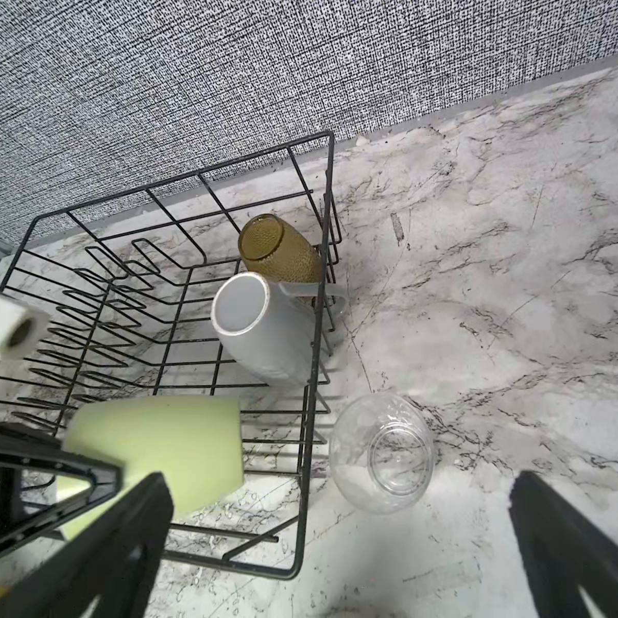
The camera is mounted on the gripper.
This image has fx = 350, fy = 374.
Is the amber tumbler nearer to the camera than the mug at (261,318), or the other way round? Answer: mug
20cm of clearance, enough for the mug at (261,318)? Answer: Yep
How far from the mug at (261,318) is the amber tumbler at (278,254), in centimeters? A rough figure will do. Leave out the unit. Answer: 8
